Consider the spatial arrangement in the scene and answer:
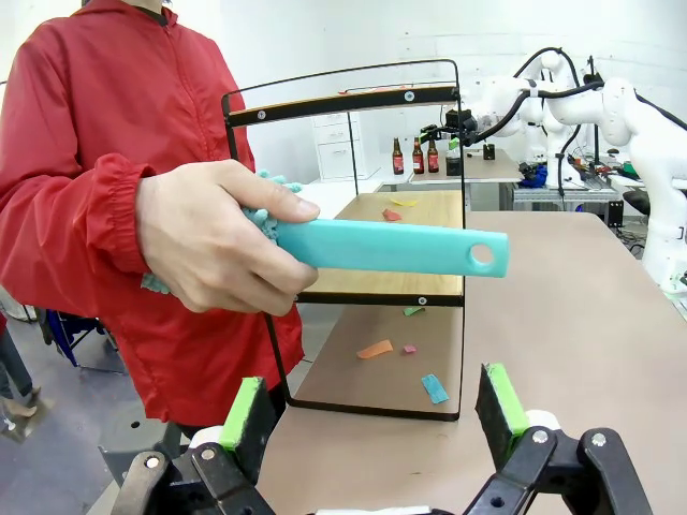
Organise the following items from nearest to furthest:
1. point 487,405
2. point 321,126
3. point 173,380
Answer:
1. point 487,405
2. point 173,380
3. point 321,126

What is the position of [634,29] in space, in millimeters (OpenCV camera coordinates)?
(2523, -2182, 2285)

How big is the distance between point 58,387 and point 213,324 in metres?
2.17

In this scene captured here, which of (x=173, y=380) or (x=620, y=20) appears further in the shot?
(x=620, y=20)

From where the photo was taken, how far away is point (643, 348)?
1.454 ft

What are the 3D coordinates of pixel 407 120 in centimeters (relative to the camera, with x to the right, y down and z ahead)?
(45.7, -127.7, 305.5)

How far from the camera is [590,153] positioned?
98.09 inches

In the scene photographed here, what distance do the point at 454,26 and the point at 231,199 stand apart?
337.4cm

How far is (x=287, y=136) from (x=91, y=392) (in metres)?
2.13

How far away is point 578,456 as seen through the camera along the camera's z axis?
84 mm

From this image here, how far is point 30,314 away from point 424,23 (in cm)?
438.9

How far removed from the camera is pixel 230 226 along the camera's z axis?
221 millimetres

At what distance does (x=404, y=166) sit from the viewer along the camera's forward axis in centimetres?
233.5

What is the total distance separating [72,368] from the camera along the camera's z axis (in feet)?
6.54

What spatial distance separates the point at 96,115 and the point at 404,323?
1.744 feet

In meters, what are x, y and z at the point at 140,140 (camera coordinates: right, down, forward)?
(-0.268, -0.169, 0.421)

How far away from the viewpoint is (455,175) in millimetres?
2068

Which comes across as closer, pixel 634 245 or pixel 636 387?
pixel 636 387

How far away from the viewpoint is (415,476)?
1.128 feet

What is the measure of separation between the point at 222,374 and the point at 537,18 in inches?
139.02

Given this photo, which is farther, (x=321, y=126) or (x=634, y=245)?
(x=634, y=245)

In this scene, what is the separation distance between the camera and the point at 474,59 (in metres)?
2.84

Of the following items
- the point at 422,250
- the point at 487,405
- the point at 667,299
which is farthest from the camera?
the point at 667,299
